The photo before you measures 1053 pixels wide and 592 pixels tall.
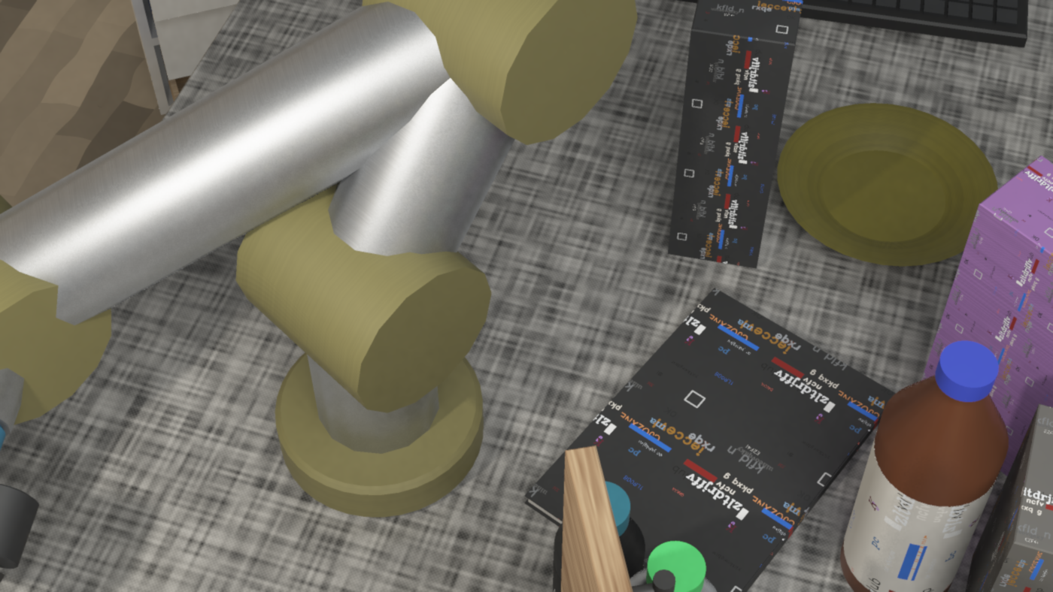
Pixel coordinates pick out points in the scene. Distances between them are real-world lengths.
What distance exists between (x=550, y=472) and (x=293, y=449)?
0.163 metres

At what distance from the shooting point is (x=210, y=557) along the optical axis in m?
1.013

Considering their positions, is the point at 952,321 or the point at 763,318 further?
the point at 763,318

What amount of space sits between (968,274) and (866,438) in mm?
149

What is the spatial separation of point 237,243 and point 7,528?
0.348m

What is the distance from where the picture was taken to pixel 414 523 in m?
1.027

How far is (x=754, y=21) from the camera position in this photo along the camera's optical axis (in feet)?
3.269

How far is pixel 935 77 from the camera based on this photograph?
1.272 m

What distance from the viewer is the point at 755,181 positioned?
1.084 meters

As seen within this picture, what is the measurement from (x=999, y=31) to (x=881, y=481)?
20.54 inches

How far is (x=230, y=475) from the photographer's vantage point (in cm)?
104.9

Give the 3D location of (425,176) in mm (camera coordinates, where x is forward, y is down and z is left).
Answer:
(879, -65, 55)

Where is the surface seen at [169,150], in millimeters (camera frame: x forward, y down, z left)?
(887, -79, 195)

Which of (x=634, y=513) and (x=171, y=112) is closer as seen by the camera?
(x=634, y=513)

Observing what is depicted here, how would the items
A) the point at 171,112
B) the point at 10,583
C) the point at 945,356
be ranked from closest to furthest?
1. the point at 945,356
2. the point at 10,583
3. the point at 171,112

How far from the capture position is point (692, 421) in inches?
41.82

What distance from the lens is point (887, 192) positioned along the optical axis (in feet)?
3.913
